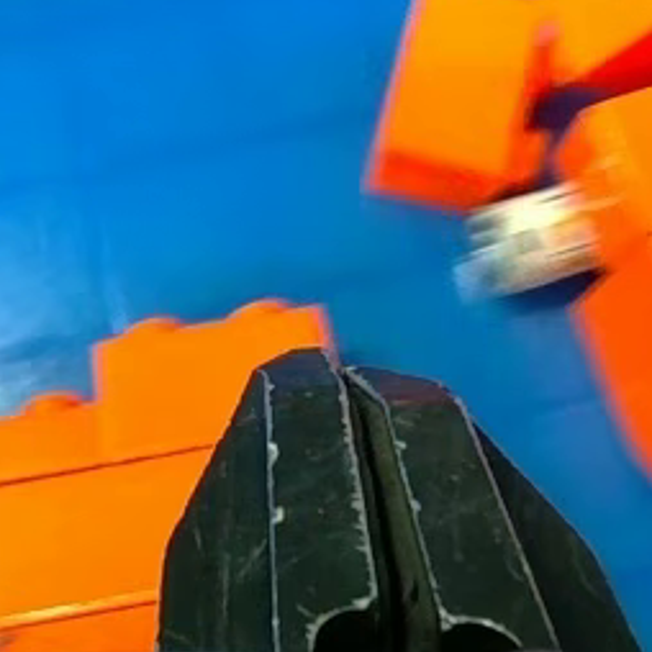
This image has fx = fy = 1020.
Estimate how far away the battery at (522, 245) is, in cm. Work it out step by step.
Actual span ≈ 1.3 cm
Opposite edges: (508, 198), (536, 292)
Span in the image = √((536 - 508)² + (292 - 198)²) = 98 px
Depth = focal length × actual span / span in the image = 1020 × 1.3 / 98 = 13.5 cm
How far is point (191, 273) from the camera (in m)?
0.152
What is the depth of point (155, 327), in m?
0.139
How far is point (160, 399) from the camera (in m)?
0.130
